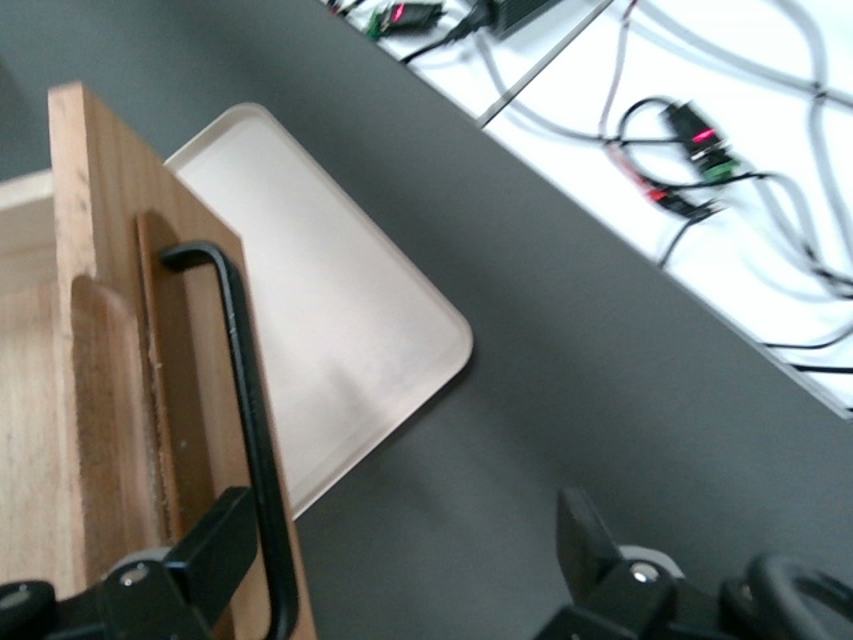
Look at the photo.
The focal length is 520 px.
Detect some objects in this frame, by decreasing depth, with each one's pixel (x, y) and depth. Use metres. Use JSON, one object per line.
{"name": "beige plastic tray", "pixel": [355, 339], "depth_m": 0.473}
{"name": "wooden drawer box", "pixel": [120, 424], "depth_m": 0.149}

